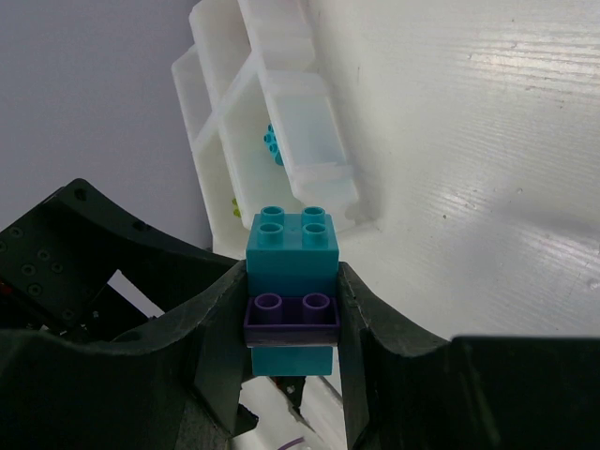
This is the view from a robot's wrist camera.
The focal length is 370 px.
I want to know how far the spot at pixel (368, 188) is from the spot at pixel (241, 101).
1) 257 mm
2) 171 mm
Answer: 2)
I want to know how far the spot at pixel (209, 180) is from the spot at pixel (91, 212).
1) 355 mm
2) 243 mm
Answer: 1)
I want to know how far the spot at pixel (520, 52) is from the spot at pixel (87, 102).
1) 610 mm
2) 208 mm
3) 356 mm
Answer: 1)
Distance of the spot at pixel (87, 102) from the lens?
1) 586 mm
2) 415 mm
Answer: 1)
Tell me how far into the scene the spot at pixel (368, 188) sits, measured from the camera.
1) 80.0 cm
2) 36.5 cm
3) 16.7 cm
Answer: 2)
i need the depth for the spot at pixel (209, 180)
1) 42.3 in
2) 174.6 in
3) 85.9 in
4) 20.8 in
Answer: 4)
